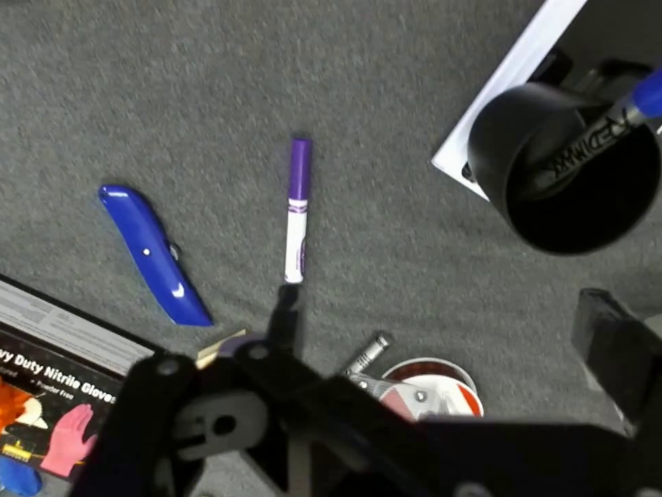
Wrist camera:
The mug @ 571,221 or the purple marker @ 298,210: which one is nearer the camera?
mug
